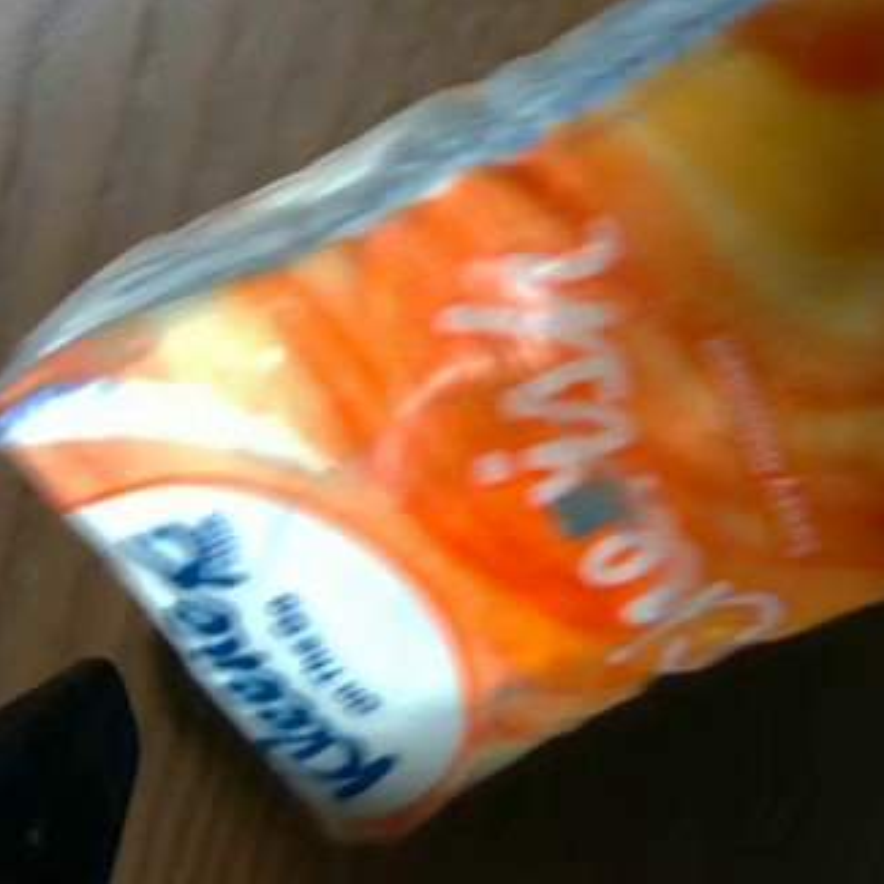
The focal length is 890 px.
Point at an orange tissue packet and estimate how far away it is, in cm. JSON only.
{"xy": [561, 395], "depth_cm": 6.3}
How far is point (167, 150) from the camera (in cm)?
8.1
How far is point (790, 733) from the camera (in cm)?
11.2
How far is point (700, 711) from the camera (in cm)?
10.9
